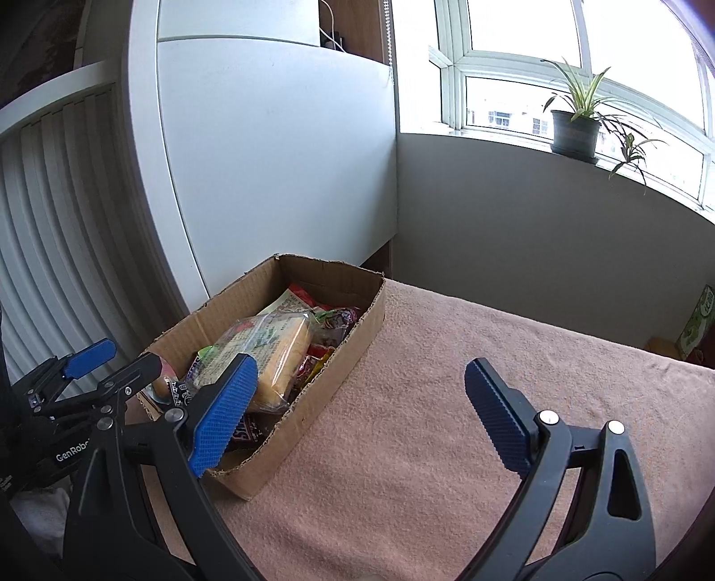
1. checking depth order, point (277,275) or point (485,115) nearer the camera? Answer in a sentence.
Of the two, point (277,275) and point (485,115), the one nearest the camera is point (277,275).
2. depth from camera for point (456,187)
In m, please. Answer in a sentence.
Relative to the camera, point (456,187) sits at a depth of 0.695 m.
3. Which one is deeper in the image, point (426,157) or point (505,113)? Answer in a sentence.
Of point (505,113) and point (426,157), the one sitting further away is point (505,113).
